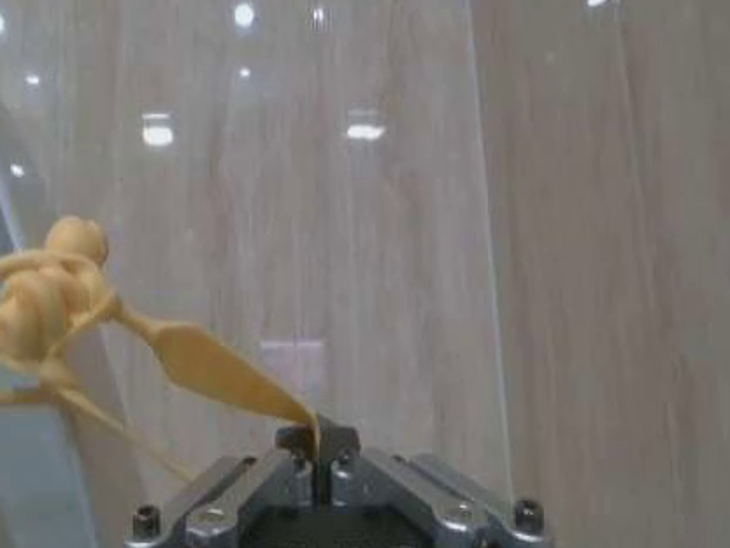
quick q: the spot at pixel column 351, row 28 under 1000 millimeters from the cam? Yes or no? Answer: Yes
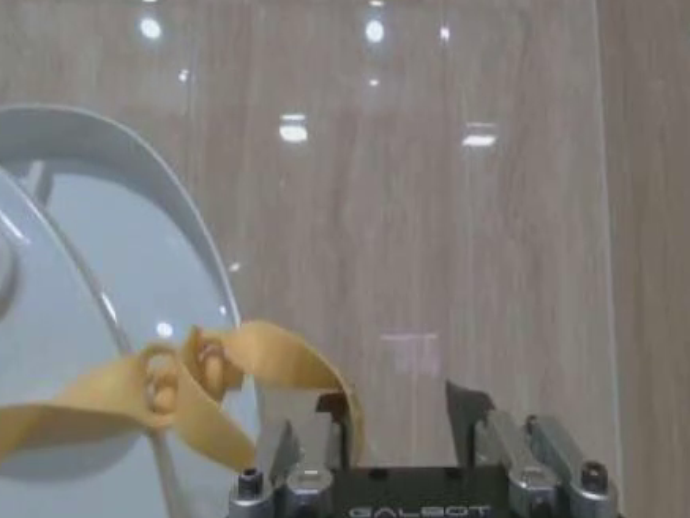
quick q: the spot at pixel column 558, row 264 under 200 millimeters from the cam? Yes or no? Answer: No
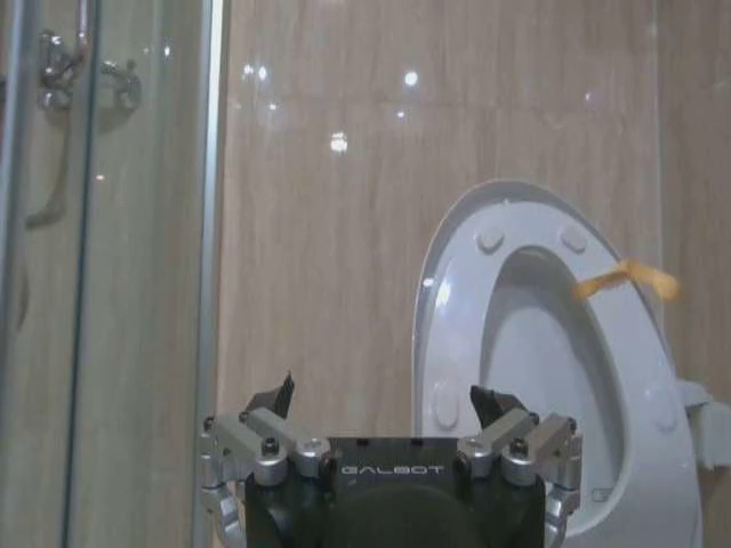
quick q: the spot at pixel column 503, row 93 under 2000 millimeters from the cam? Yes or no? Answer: Yes
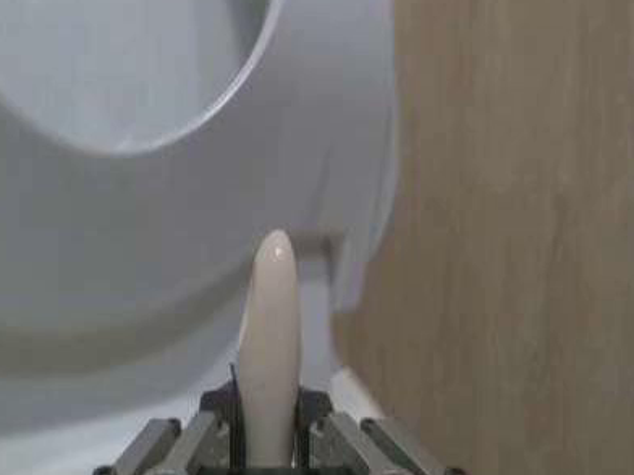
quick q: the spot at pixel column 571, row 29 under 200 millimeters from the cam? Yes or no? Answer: No
